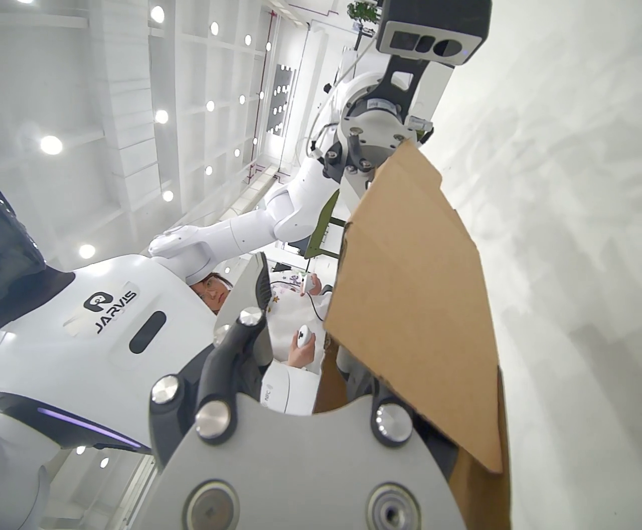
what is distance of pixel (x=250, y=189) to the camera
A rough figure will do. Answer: 696cm
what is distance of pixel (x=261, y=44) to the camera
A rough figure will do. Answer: 596cm
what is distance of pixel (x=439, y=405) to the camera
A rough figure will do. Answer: 6cm
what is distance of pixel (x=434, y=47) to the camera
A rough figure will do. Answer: 15cm
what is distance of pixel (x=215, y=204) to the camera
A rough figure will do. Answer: 644cm
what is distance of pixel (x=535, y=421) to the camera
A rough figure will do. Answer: 17cm
